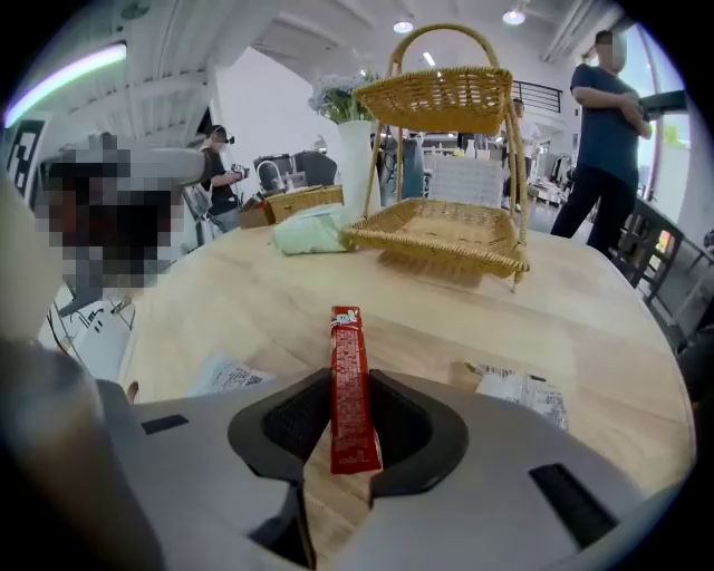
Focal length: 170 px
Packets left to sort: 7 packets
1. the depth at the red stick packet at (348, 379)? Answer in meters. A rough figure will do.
0.10 m.
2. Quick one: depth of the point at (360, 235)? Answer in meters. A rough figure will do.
0.21 m.
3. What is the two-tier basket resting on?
The two-tier basket is on the wooden table.
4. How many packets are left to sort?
7 packets
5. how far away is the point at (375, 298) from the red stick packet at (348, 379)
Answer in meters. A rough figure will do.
0.11 m.
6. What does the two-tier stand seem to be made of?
Woven wicker or rattan.
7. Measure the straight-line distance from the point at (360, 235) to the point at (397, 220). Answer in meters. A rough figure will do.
0.15 m.
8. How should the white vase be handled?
Gently, keeping it upright.
